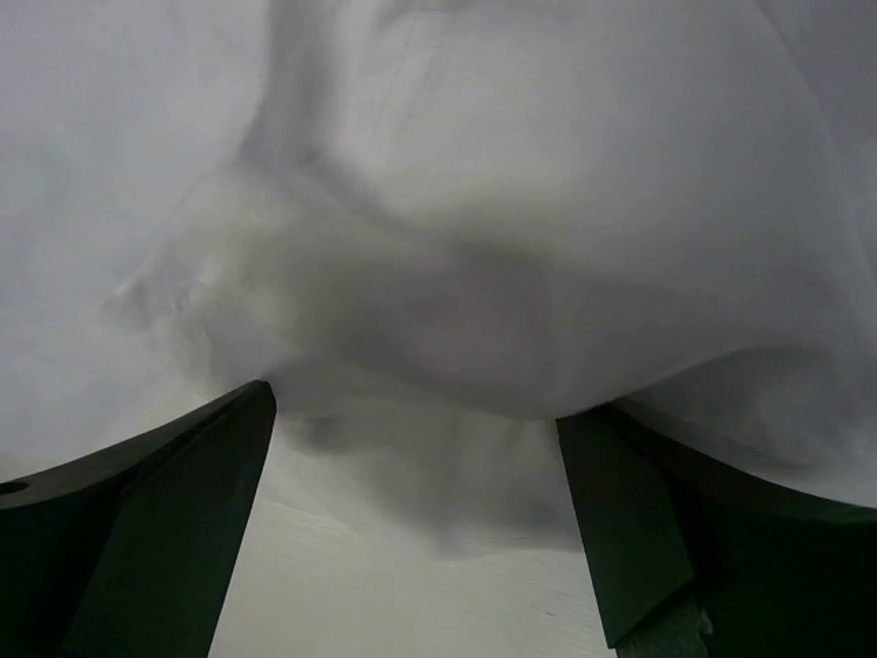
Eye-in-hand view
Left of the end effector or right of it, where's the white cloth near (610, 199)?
Pretty sure it's right.
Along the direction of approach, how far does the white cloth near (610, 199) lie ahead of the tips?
Still 0.9 in.
